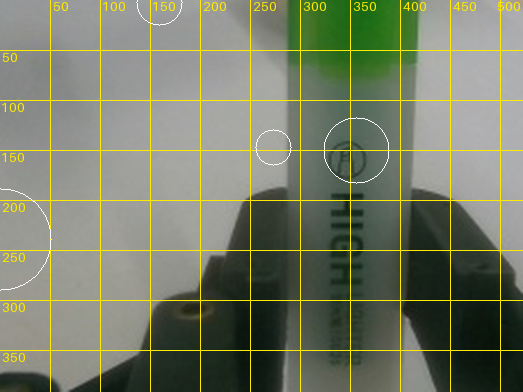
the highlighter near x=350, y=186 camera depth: 9.0 cm
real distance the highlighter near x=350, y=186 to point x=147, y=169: 19.3 cm
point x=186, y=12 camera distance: 35.6 cm
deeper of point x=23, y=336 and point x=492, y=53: point x=492, y=53
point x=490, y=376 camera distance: 7.5 cm
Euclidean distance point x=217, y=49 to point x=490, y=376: 29.1 cm
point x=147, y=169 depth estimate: 26.7 cm
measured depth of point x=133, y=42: 33.7 cm
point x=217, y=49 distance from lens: 32.9 cm
